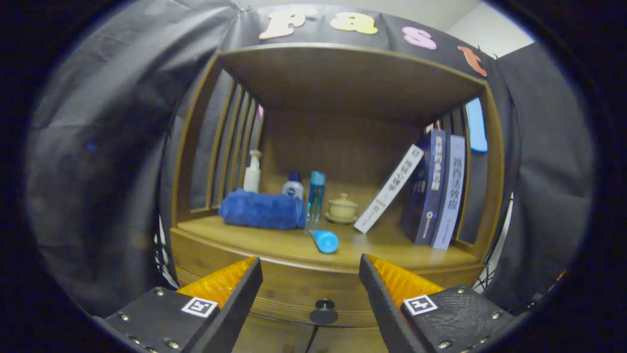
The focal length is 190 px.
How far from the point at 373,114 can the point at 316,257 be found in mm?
491

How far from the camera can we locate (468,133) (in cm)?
32.3

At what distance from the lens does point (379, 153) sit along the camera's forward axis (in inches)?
22.71

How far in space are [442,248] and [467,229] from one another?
47.6 centimetres

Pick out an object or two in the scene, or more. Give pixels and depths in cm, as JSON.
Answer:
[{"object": "small lidded cup", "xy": [342, 207], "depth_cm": 47.1}, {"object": "tabletop", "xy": [404, 252], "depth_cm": 28.6}, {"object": "rolled blue towel", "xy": [263, 209], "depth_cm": 34.5}, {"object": "drawer", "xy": [285, 296], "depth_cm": 22.2}, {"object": "blue tube", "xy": [325, 240], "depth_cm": 25.9}]

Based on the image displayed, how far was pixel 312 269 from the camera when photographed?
22.2 centimetres

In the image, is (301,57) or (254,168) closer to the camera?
(301,57)

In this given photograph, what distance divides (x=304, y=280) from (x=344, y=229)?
22.7 centimetres

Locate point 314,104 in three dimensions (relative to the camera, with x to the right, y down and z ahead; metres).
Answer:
(0.003, -0.243, 0.540)

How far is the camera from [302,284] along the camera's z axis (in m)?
0.22

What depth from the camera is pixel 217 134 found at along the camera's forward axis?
37.1 centimetres

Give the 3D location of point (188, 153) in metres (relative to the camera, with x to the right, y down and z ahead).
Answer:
(-0.214, -0.049, 0.283)

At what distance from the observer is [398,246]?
0.32 meters

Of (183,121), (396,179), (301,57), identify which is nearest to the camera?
(301,57)

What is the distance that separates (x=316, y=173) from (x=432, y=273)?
37.5 cm

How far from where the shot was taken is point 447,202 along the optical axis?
299 mm

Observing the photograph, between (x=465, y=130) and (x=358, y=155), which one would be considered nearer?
(x=465, y=130)

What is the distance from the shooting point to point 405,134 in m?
0.57
